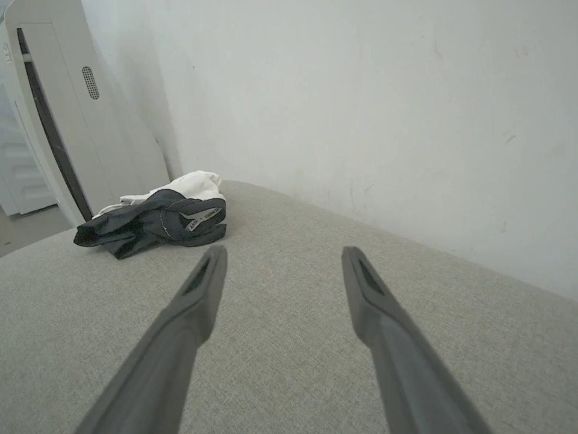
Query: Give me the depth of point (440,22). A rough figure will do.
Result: Depth: 394 mm.
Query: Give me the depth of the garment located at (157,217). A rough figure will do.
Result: Depth: 355 mm.
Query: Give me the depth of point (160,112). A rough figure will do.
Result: Depth: 1057 mm.
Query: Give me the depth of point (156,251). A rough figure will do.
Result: Depth: 365 mm.
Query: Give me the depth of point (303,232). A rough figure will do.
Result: Depth: 406 mm.
